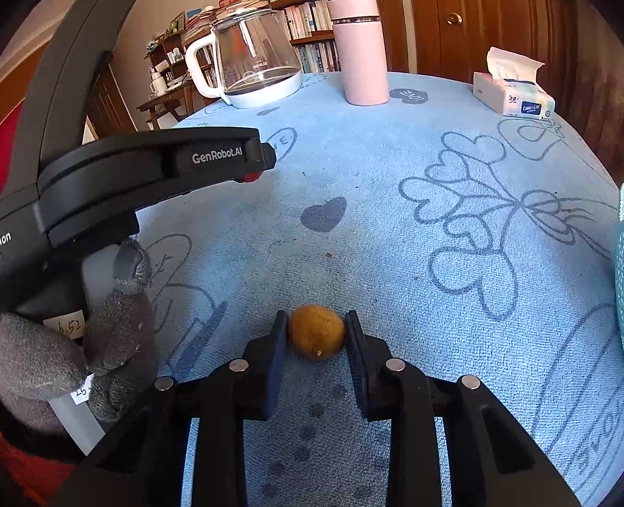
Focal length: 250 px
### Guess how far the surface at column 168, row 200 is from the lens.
9.3in.

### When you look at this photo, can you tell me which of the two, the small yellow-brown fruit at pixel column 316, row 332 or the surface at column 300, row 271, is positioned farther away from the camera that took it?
The surface at column 300, row 271.

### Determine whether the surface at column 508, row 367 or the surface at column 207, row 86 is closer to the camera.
The surface at column 508, row 367.

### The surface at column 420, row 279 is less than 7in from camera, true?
Yes.

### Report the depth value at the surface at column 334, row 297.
5.3in.

